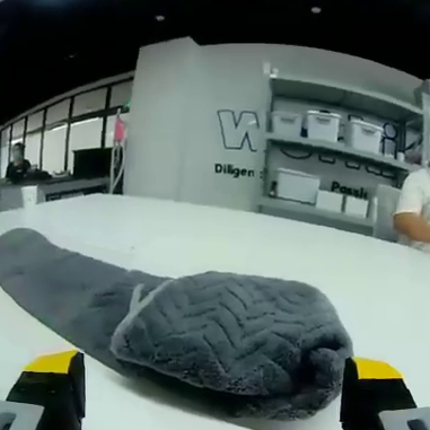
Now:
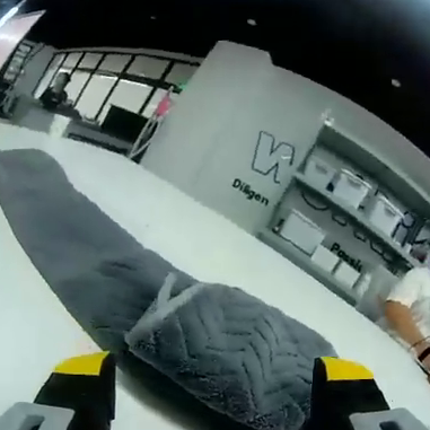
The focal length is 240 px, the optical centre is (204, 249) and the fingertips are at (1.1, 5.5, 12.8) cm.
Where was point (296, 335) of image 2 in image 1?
[272, 293]
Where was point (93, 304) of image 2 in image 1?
[92, 333]
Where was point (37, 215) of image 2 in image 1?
[31, 282]
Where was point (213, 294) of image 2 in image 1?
[177, 286]
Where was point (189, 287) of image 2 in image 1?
[153, 289]
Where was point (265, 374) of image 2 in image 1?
[234, 340]
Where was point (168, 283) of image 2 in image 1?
[136, 294]
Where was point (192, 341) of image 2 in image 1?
[155, 333]
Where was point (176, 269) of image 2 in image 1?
[156, 277]
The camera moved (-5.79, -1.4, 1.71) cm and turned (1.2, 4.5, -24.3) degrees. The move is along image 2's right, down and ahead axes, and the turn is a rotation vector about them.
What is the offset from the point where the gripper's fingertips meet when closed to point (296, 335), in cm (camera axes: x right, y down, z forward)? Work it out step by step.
Same point in image 1: (272, 293)
Lens distortion: too large to triangulate
Depth ≈ 18.6 cm
Right of the camera ≈ 7.8 cm
Down from the camera ≈ 7.4 cm
Offset = (right, down, depth) − fingertips = (7.8, 7.4, 18.6) − (1.1, 5.5, 12.8) = (6.7, 1.9, 5.8) cm
Between the fingers? no
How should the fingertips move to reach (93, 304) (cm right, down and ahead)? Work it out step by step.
Same point in image 1: (92, 333)
Lens distortion: too large to triangulate
Depth ≈ 16.3 cm
Right of the camera ≈ -8.4 cm
Down from the camera ≈ 4.1 cm
Offset = (right, down, depth) − fingertips = (-8.4, 4.1, 16.3) − (1.1, 5.5, 12.8) = (-9.5, -1.4, 3.5) cm
Between the fingers? no
